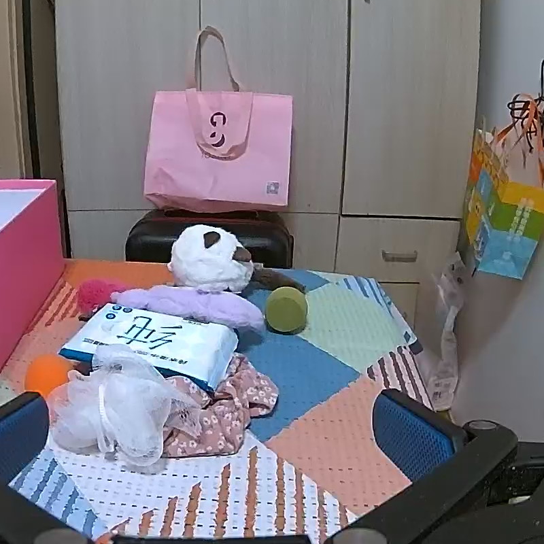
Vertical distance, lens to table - 242 millimeters
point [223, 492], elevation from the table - 0 millimeters
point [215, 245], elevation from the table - 65 millimeters
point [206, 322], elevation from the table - 38 millimeters
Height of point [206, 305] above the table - 48 millimeters
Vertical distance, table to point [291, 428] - 0 millimeters
